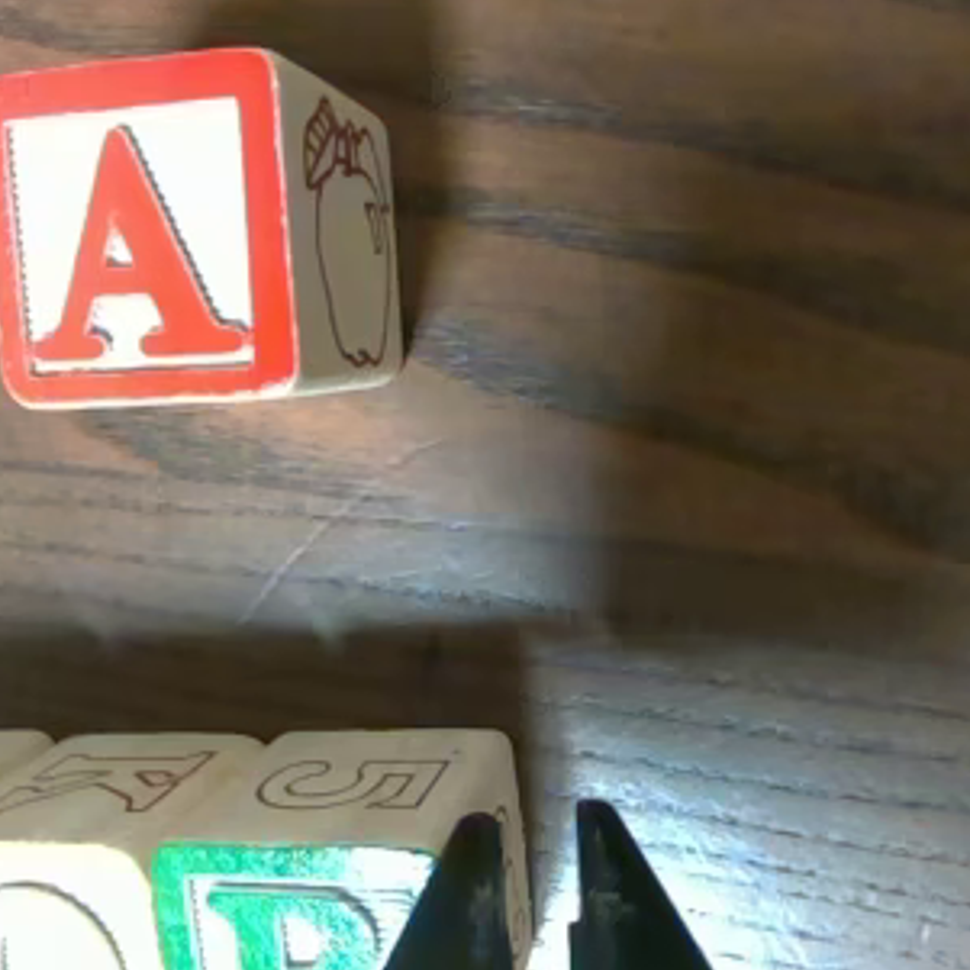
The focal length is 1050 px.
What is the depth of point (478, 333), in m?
0.116
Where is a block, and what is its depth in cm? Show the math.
Location: (185, 169)
Edges: (173, 54), (205, 401)
Apparent size = sqrt((205 - 173)^2 + (401 - 54)^2) = 348 px
True size ≈ 2.9 cm
Depth = focal length * true size / apparent size = 1050 * 2.9 / 348 = 8.8 cm
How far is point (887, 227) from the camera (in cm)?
10.6
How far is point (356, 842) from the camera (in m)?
0.096
